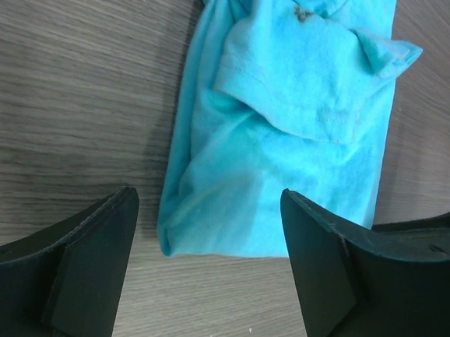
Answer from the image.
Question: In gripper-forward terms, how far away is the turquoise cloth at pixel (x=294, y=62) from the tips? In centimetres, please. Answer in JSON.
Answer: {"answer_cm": 6.4}

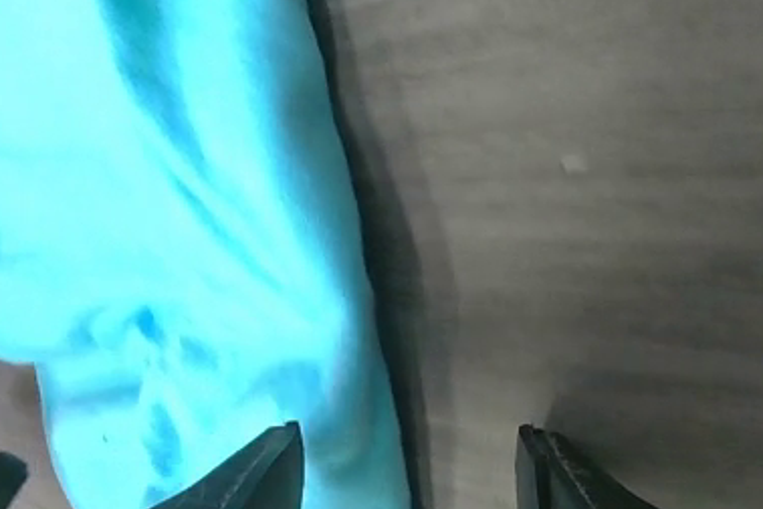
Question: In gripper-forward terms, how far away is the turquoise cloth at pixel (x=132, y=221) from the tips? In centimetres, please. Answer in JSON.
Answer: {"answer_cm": 5.8}

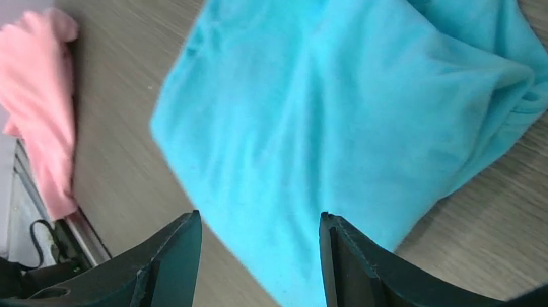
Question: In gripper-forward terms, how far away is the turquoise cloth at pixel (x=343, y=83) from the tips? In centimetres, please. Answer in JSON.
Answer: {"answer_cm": 7.8}

